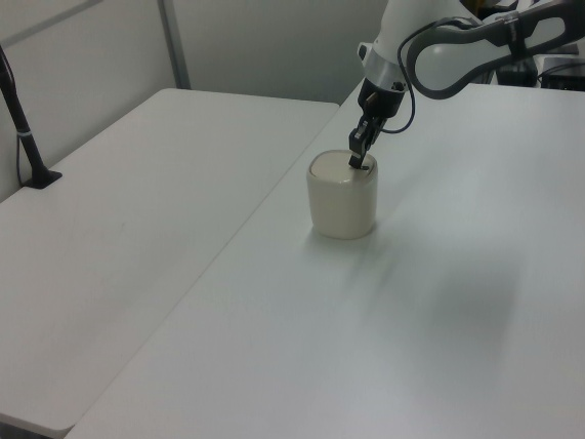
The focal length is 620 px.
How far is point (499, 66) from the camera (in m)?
0.88
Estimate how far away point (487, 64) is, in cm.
88.5
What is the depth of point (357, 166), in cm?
118.6
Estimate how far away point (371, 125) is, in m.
1.10
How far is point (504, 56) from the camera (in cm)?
87.5
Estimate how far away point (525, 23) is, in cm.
84.8
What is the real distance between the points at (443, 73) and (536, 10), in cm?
14.6
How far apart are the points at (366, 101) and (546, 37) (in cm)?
32.7
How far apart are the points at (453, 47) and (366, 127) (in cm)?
25.2
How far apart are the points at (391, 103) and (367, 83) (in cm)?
5.4
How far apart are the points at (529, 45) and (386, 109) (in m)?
0.28
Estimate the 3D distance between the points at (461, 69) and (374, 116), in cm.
22.2
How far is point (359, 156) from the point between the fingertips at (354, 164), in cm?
3.3
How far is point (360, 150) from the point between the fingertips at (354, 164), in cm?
7.2
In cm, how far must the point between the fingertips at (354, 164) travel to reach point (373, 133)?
9.0
